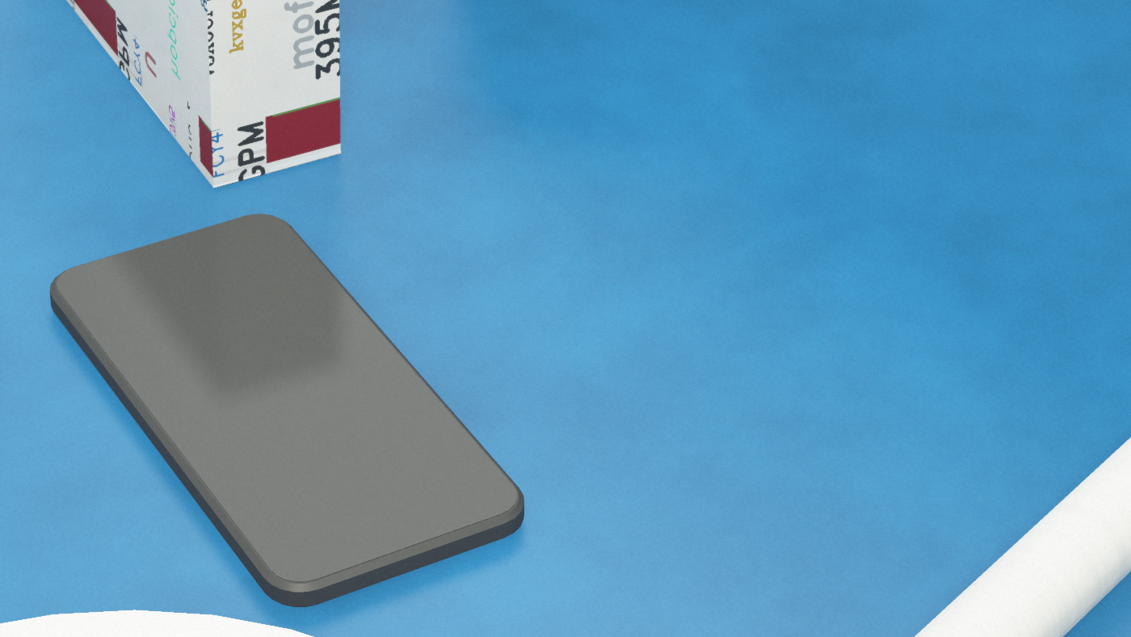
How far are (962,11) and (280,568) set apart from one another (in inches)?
13.87

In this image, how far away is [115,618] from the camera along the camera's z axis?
823 mm

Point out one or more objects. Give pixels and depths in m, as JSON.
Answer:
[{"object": "phone", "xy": [285, 409], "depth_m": 0.900}]

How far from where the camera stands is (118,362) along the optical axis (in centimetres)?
91.4

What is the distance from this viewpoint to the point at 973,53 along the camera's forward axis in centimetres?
106.9

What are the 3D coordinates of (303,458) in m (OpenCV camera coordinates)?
(-0.069, 0.037, 0.884)

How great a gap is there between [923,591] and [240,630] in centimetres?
17.7

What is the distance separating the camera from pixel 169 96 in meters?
1.008

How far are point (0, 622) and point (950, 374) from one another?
0.273 metres

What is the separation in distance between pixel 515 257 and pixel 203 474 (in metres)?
0.138

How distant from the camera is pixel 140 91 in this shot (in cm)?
103.2

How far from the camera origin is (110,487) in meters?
0.885

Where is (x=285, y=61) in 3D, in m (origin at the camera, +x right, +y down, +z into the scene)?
(-0.082, -0.075, 0.981)

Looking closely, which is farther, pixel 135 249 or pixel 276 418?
pixel 135 249

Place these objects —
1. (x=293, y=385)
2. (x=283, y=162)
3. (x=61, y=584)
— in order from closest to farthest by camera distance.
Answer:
(x=61, y=584) → (x=293, y=385) → (x=283, y=162)

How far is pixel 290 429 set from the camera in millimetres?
894

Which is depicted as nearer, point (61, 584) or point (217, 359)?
point (61, 584)

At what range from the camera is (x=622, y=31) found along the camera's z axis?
42.21 inches
